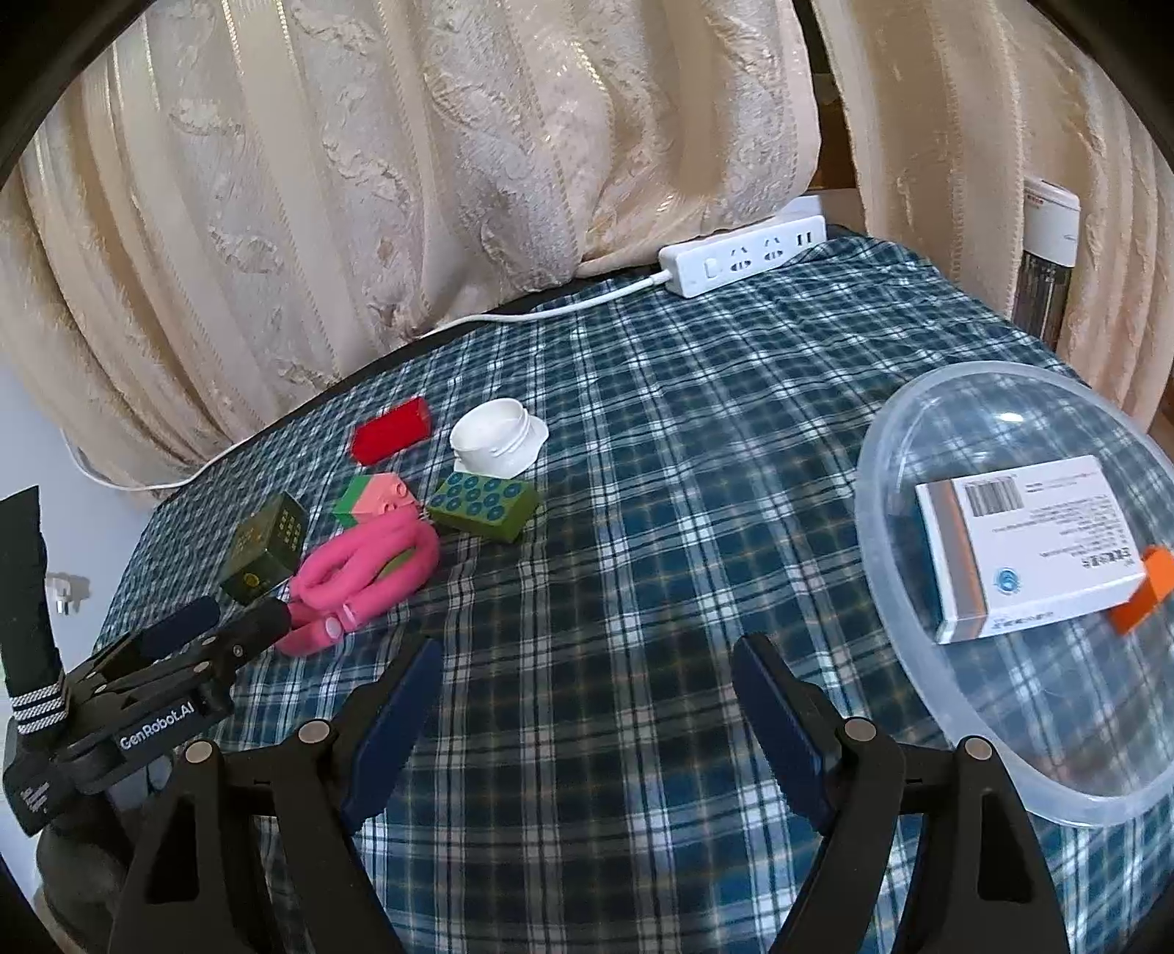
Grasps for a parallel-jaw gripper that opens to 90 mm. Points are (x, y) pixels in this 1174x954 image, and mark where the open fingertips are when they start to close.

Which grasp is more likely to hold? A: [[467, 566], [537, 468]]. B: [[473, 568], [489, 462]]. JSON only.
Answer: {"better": "A", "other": "blocked"}

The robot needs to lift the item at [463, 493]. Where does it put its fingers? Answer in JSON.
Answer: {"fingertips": [[464, 555], [524, 473]]}

